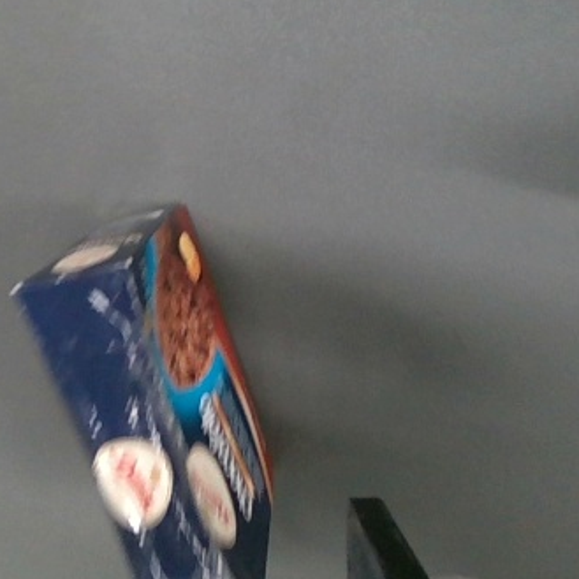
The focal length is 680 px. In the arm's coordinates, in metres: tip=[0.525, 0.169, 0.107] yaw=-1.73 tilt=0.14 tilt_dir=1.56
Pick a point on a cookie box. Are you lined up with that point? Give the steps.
Cookie box: pixel (162, 430)
Spot straight below the gripper: (142, 500)
Error right in the picture ≈ 0.004 m
Error up in the picture ≈ 0.017 m
Picture right, in the arm's axes = (cos(yaw), sin(yaw)) = (cos(-1.73), sin(-1.73)) = (-0.159, -0.987)
Picture up, in the arm's axes = (-sin(yaw), cos(yaw)) = (0.987, -0.159)
Move = error right × picture right + error up × picture up = 0.004 × (-0.159, -0.987) + 0.017 × (0.987, -0.159) = (0.016, -0.007) m
New position = tip + move = (0.525, 0.169) + (0.016, -0.007) = (0.541, 0.162) m
Length of the move = √(0.016² + (-0.007)²) = 0.017 m
Lined up (within 0.02 m)? 0.017 < 0.02, so yes
